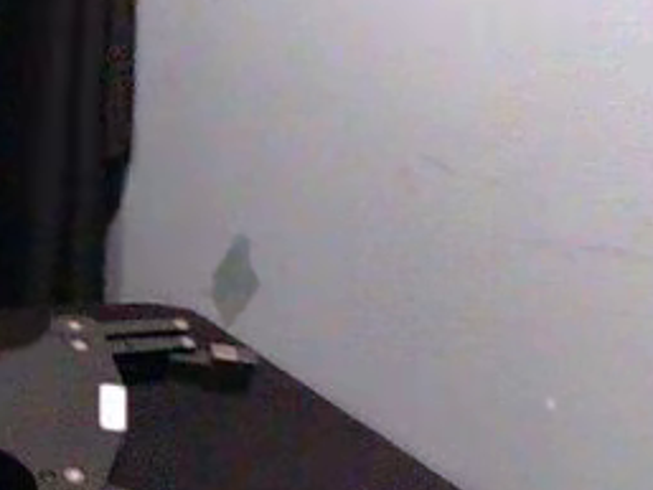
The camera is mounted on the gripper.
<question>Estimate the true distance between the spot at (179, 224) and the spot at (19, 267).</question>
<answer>Straight-line distance, the spot at (179, 224) to the spot at (19, 267): 18 cm.</answer>
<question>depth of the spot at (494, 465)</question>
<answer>The depth of the spot at (494, 465) is 58 cm.</answer>
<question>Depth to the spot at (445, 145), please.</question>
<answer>The camera sees the spot at (445, 145) at a depth of 61 cm.</answer>
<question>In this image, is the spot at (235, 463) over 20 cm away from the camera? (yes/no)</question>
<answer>yes</answer>
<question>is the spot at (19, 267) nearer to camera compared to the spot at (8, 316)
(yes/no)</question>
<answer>no</answer>
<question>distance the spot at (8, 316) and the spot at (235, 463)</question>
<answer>Taking depth into account, the spot at (8, 316) and the spot at (235, 463) are 30 cm apart.</answer>
